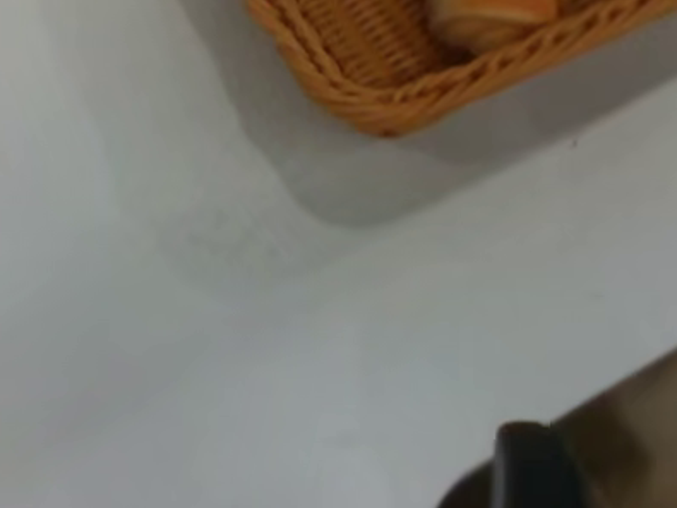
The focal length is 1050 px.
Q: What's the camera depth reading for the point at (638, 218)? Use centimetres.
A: 46.9 cm
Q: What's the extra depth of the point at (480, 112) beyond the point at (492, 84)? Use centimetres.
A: 9.4 cm
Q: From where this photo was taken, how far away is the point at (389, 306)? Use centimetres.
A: 45.1 cm
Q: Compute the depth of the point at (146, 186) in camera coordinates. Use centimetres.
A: 46.9 cm
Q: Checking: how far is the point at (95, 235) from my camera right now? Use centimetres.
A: 46.0 cm
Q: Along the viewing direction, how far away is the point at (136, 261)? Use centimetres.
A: 45.6 cm
